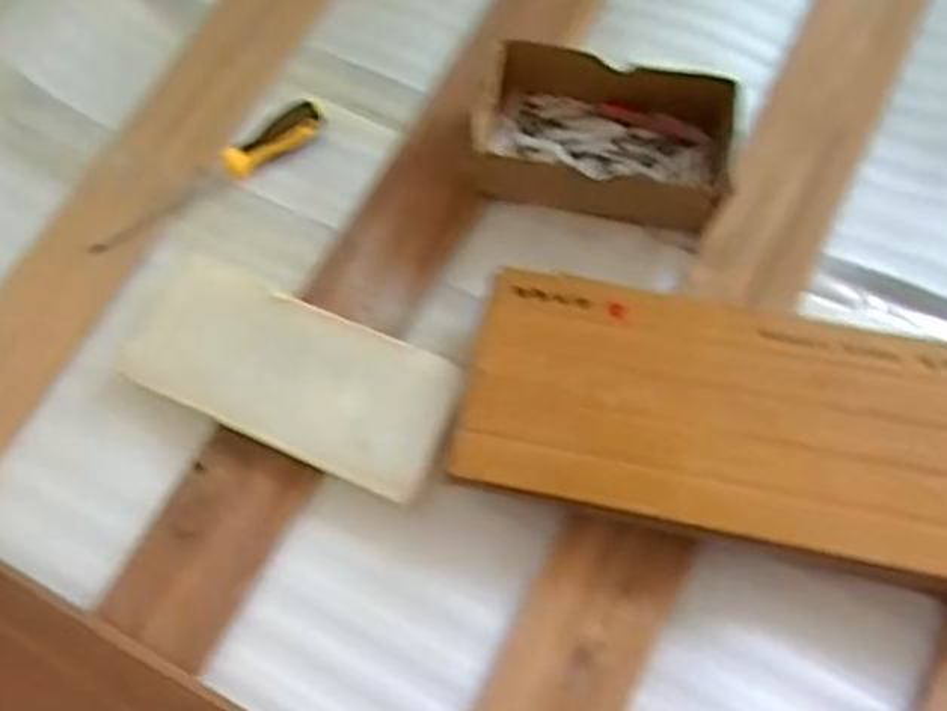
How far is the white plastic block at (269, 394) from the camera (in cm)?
63.3
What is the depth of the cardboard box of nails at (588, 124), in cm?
66.6
